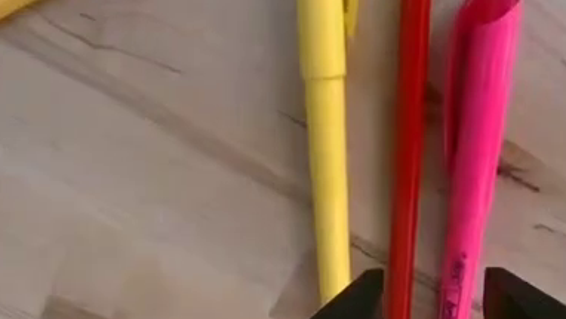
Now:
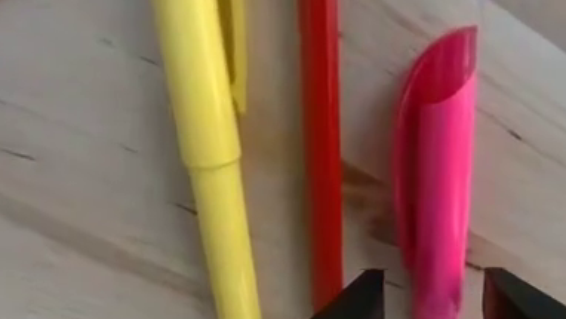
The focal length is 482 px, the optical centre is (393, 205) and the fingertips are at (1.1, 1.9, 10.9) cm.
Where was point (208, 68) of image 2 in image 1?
out of view
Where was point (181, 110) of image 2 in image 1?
[303, 28]
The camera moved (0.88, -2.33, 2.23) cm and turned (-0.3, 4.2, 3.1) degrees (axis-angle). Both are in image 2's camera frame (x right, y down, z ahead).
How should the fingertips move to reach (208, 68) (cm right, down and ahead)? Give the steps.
In image 1: out of view, so can't triangulate
Depth by eye ~ 8.9 cm
Right of the camera = (x - centre x) * depth / focal length = (208 - 393) * 8.9 / 482 = -3.4 cm
Down from the camera = (y - centre y) * depth / focal length = (68 - 205) * 8.9 / 482 = -2.5 cm
From the fingertips = (right, down, depth) - fingertips = (-3.4, -2.5, 8.9) - (1.1, 1.9, 10.9) = (-4.5, -4.4, -2.0) cm
If I closed now, would that point be between the fingertips? no
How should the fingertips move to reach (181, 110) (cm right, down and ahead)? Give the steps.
In image 1: (303, 28)
Lens distortion: small
Without the rotation = (303, 28) rotated by (0.3, -4.2, -3.1) degrees = (256, 28)
Shift in y = 28 - 110 = -82 px
Pixels from centre = 28 - 205 = -177 px
Depth = (focal length * move down - pixels from centre * move ahead) / shift = (482 * (-2.33) - (-177) * 2.23) / (-82) = (-1123.06 - (-394.71)) / (-82) = -728.35 / (-82) = 8.9 cm
Right of the camera = (x - centre x) * depth / focal length = (181 - 393) * 8.9 / 482 = -3.9 cm
Down from the camera = (y - centre y) * depth / focal length = (110 - 205) * 8.9 / 482 = -1.8 cm
From the fingertips = (right, down, depth) - fingertips = (-3.9, -1.8, 8.9) - (1.1, 1.9, 10.9) = (-5.0, -3.7, -2.0) cm
If I closed now, would that point be between the fingertips? no
